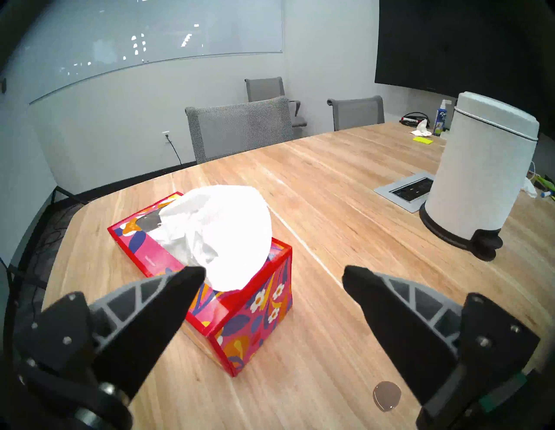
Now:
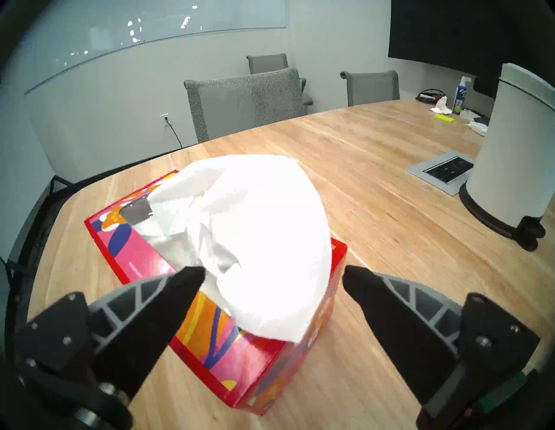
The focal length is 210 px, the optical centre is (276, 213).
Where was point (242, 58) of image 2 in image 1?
[240, 81]
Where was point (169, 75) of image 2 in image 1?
[171, 95]
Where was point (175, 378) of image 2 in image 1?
[170, 349]
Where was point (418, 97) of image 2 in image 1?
[401, 120]
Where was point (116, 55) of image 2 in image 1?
[121, 73]
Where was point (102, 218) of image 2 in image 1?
[122, 226]
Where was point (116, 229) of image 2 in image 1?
[134, 234]
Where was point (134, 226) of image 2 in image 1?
[147, 233]
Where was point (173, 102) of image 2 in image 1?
[174, 120]
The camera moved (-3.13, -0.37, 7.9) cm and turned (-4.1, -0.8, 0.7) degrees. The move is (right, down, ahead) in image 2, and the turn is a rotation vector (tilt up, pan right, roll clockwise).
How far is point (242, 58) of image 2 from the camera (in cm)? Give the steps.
Match in image 1: (240, 81)
Lens distortion: too large to triangulate
Estimated depth ~ 203.2 cm
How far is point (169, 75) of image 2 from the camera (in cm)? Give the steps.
Match in image 1: (171, 95)
Lens distortion: too large to triangulate
Estimated depth ~ 182.4 cm
